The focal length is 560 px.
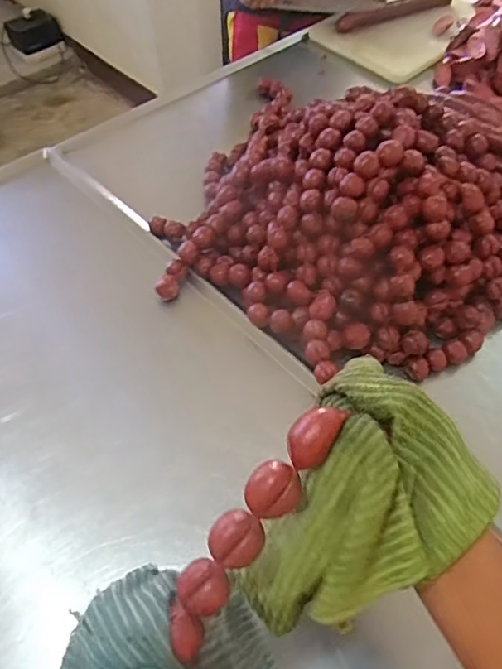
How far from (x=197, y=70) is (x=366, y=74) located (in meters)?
1.042

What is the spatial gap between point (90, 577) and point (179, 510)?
0.123 metres

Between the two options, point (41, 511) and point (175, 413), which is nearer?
point (41, 511)

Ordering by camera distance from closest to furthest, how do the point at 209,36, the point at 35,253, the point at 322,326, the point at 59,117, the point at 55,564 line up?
the point at 55,564, the point at 322,326, the point at 35,253, the point at 209,36, the point at 59,117

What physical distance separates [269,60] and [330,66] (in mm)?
145

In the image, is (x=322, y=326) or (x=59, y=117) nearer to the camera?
(x=322, y=326)

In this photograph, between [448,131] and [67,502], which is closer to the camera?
[67,502]

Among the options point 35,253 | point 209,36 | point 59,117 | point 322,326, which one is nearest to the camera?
point 322,326

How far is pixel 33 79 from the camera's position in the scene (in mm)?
2500

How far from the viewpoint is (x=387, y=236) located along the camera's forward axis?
763 millimetres

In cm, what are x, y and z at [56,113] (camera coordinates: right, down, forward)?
(-84.2, -96.3, 246.6)

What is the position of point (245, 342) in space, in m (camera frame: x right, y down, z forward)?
(-0.007, 0.012, 0.841)

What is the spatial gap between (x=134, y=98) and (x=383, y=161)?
77.57 inches

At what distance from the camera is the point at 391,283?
30.01 inches

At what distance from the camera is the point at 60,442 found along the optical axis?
75.4cm

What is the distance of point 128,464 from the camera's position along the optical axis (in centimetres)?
74.5

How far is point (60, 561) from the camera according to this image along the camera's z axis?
2.180 feet

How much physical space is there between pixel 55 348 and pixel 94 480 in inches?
8.93

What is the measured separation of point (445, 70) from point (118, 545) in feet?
3.732

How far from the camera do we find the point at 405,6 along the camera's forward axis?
4.364ft

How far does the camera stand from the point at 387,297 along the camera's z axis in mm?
774

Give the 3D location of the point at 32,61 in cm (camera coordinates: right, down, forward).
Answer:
(-97.5, -122.3, 254.2)

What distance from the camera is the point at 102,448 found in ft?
2.467
